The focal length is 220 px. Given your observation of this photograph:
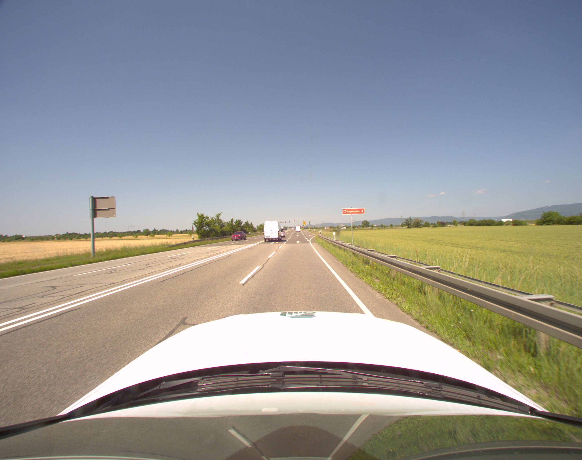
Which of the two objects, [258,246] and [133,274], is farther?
[258,246]

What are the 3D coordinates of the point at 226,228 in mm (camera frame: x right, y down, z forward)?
(-18029, 5, 57249)

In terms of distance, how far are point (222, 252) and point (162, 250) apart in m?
8.55

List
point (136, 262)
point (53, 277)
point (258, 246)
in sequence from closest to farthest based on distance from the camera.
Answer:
point (53, 277), point (136, 262), point (258, 246)

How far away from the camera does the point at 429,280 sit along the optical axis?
13.5 feet

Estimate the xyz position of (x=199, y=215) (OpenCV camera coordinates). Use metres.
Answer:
(-18.58, -2.58, 42.17)

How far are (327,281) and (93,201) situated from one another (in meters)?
22.5

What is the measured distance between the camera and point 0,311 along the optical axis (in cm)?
436

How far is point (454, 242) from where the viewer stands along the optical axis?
87.9 feet

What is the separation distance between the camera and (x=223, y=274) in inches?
300

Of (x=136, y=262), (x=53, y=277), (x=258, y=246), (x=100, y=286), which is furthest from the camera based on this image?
(x=258, y=246)

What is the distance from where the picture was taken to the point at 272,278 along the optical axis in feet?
22.8

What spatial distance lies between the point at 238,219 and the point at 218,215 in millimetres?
19509

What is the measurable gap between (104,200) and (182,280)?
59.7ft

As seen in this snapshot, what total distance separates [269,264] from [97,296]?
5.81 meters

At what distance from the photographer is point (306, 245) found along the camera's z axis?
2037 cm

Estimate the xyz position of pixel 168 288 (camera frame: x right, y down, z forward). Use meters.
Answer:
(-3.40, 1.59, 5.86)

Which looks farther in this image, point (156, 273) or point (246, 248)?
point (246, 248)

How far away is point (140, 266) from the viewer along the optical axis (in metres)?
10.1

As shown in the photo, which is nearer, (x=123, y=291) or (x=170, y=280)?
(x=123, y=291)

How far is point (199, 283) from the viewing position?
6467 mm

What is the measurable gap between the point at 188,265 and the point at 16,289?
486 centimetres

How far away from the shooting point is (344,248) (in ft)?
41.2
